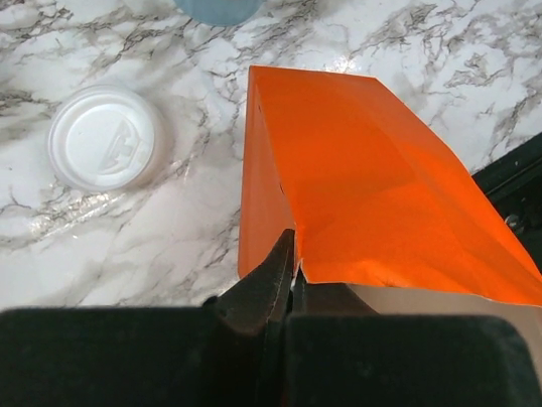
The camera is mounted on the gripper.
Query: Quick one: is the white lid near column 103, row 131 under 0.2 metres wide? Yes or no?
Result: Yes
